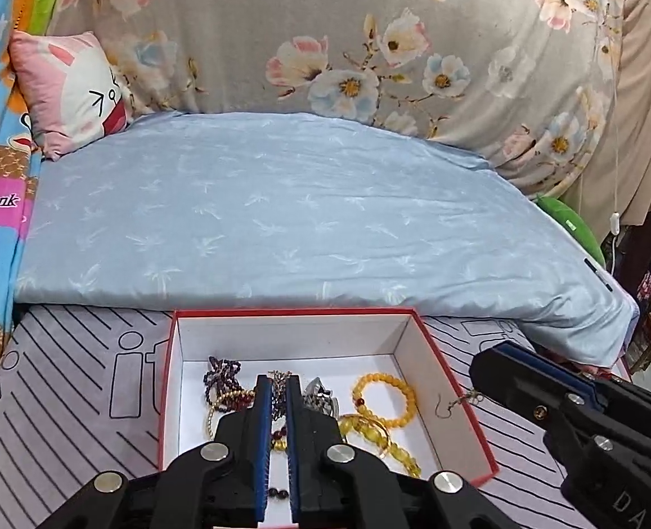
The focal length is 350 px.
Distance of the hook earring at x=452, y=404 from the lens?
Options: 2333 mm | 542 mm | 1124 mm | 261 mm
261 mm
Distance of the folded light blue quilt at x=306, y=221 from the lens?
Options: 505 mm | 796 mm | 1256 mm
505 mm
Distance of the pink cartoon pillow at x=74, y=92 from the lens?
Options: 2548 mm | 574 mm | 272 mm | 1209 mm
574 mm
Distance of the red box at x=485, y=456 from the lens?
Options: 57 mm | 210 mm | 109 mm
210 mm
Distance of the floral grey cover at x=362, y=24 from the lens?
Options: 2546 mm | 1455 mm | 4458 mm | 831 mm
831 mm
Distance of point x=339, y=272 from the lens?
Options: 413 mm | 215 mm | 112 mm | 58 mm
413 mm
